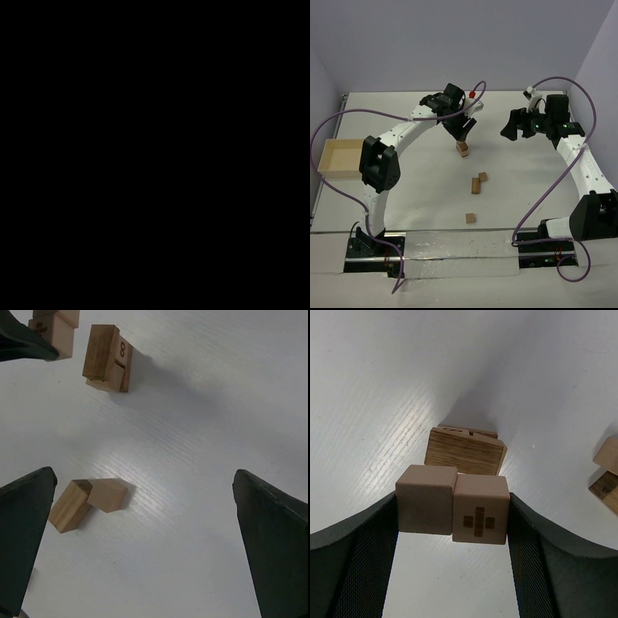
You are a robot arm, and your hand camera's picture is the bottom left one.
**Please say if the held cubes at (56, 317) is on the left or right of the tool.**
left

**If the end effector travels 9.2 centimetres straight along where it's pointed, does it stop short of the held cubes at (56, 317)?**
Yes.

